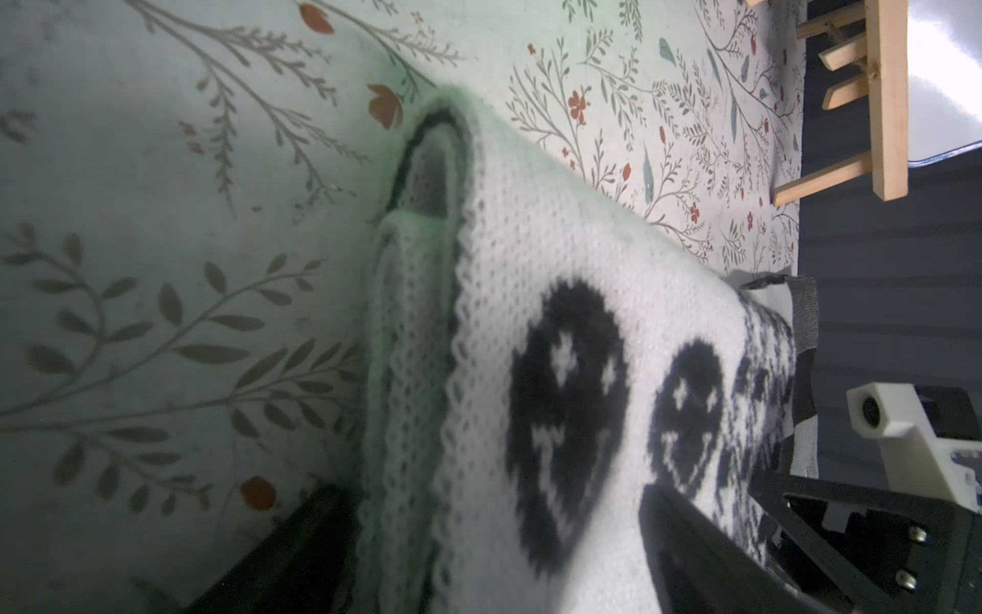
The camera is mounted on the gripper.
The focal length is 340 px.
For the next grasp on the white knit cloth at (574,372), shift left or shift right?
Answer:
right
